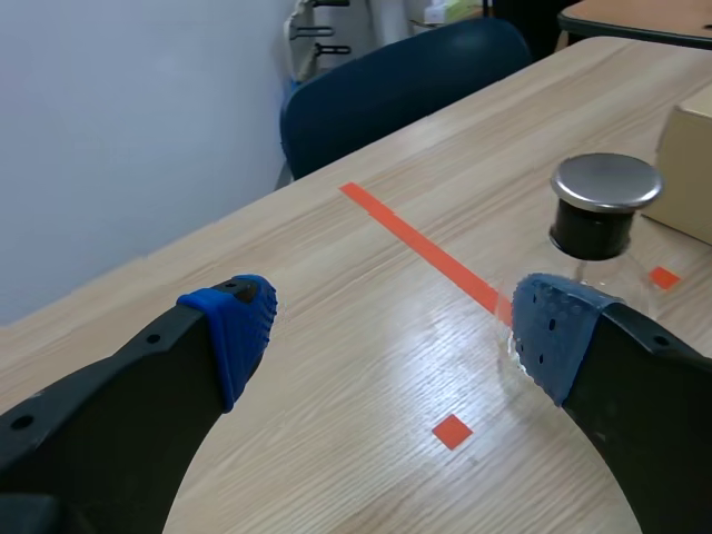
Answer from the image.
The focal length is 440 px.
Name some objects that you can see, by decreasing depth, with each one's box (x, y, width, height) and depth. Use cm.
1. dark blue chair: [280, 18, 251, 161]; 61.7 cm
2. red tape strip: [340, 182, 157, 132]; 37.8 cm
3. red tape square: [650, 266, 31, 24]; 34.7 cm
4. cardboard box: [644, 85, 68, 160]; 34.2 cm
5. brown table: [0, 38, 712, 496]; 32.5 cm
6. red tape square: [433, 414, 40, 37]; 29.8 cm

